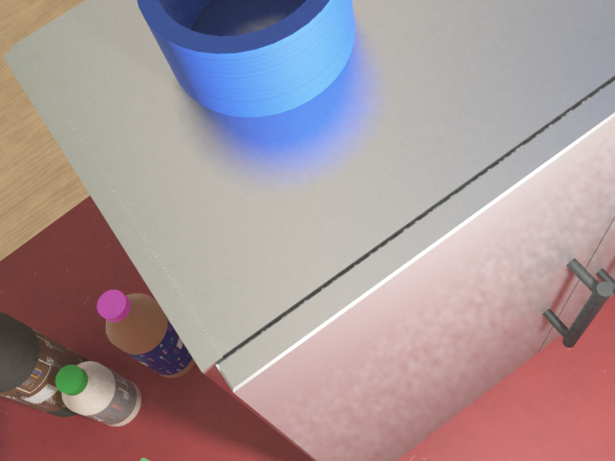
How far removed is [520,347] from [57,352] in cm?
49.1

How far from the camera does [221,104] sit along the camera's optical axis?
335mm

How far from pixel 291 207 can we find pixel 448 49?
107 mm

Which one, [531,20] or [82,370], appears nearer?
[531,20]

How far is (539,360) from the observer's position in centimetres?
81.8

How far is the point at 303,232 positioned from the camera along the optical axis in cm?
31.1

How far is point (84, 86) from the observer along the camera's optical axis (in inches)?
14.25

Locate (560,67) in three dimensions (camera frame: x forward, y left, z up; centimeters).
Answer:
(32.5, -11.4, 7.4)

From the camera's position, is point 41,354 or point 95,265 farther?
point 95,265

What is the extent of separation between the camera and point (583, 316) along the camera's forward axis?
0.538m

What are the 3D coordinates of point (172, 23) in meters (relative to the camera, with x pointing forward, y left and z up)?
(0.307, 0.058, 0.088)

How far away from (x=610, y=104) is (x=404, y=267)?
0.117 m

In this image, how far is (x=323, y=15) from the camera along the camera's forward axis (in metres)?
0.300

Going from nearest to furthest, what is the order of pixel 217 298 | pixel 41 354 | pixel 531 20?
pixel 217 298, pixel 531 20, pixel 41 354

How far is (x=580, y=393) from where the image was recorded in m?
0.797

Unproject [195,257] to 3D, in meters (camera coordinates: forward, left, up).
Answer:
(0.314, 0.049, -0.012)

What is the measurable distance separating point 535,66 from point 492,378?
487 mm

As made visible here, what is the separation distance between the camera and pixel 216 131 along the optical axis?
0.339 meters

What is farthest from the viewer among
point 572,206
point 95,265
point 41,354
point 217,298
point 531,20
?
point 95,265

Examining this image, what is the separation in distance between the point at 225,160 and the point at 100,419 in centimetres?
57.7

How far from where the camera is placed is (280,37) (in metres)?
0.295

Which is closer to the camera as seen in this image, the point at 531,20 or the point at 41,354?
the point at 531,20

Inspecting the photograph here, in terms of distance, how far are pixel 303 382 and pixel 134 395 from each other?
564 mm
